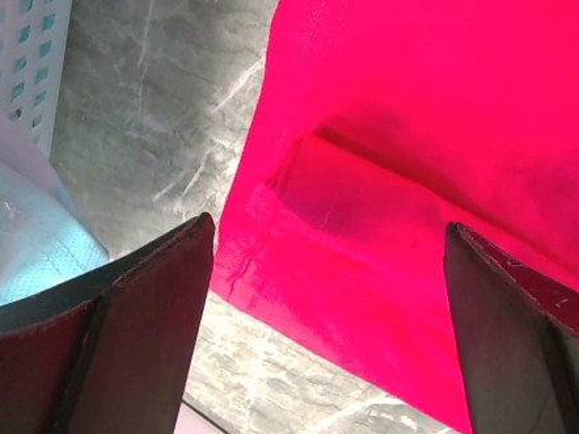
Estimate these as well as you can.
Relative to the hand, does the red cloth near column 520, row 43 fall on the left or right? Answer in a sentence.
The red cloth lies to the gripper's right.
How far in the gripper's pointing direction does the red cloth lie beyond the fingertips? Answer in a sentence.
The remaining forward travel before the fingers are even with the red cloth is 4.3 cm.
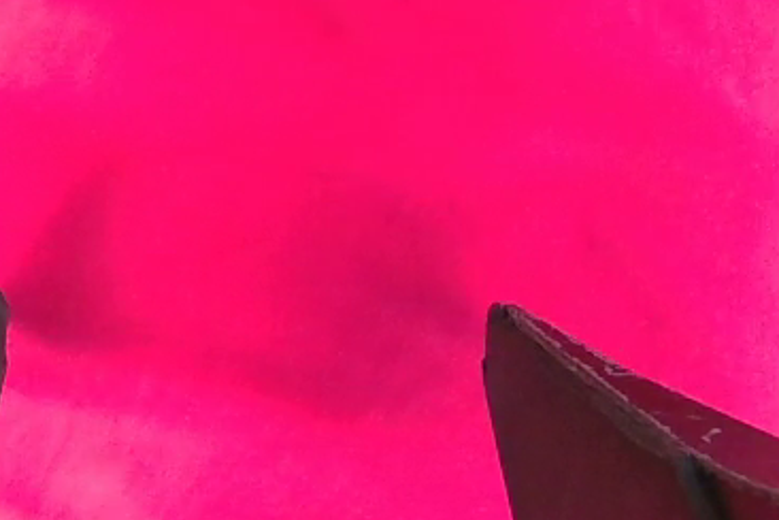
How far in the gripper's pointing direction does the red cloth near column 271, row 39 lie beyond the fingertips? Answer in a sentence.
The remaining forward travel before the fingers are even with the red cloth is 3.5 cm.
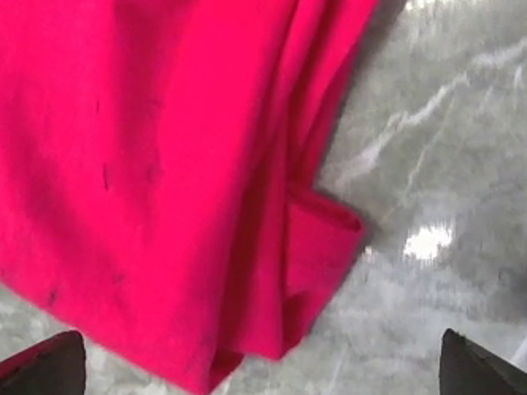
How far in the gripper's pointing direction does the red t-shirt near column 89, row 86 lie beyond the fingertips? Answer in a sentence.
The remaining forward travel before the fingers are even with the red t-shirt is 5.8 cm.
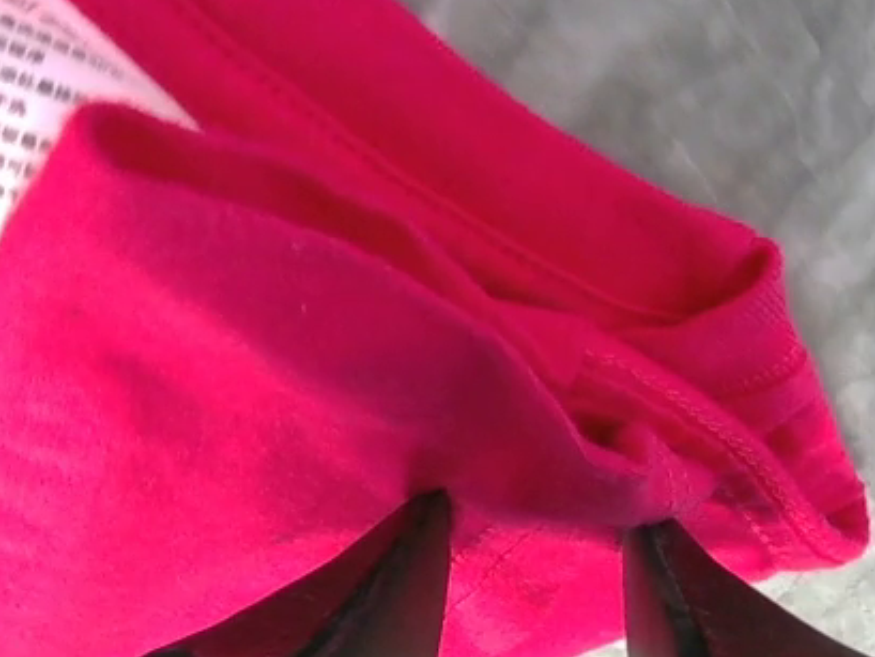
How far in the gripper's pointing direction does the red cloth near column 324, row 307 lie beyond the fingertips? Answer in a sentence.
The remaining forward travel before the fingers are even with the red cloth is 0.6 cm.
